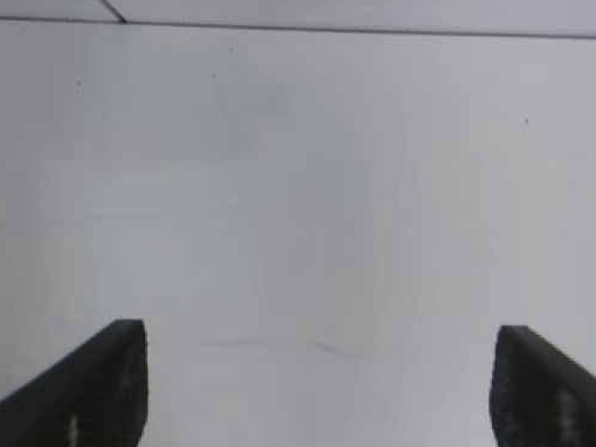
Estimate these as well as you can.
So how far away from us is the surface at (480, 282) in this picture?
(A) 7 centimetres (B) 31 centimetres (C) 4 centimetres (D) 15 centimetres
(B) 31 centimetres
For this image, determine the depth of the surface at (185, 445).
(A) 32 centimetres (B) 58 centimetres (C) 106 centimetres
(A) 32 centimetres
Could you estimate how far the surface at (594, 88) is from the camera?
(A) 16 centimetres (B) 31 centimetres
(B) 31 centimetres
